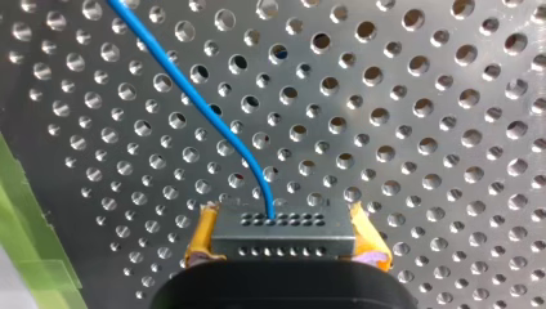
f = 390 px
At what distance from the camera does the point at (85,74) appear in cm? Answer in a sentence.
The depth is 19.7 cm.
Estimate the distance from the camera to the point at (54,95). Measure in cm. Answer in a sentence.
I'd say 20.5 cm.
Hey, which is nearer the camera, the point at (406,250) or the point at (471,113)? Tell me briefly.
The point at (471,113), I think.
Please tell me the depth of the point at (408,263) as seen from the camera. Measure in cm. Answer in a sentence.
The point at (408,263) sits about 22.4 cm away.
Say whether the point at (98,174) sits closer to the lens than the point at (329,102) does.
no
